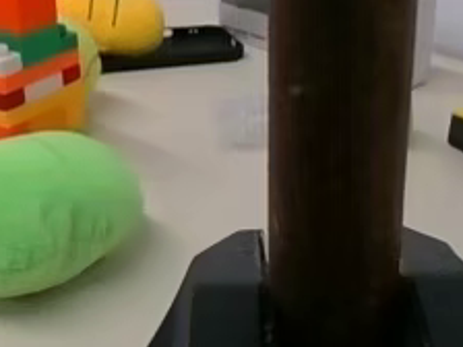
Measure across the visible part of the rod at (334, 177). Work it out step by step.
Actual span ≈ 1.2 cm
Opposite edges: (269, 177), (404, 177)
Span in the image = 404 − 269 = 135 px
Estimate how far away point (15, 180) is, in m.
0.338
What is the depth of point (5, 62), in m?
0.434
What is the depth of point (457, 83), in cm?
61.0
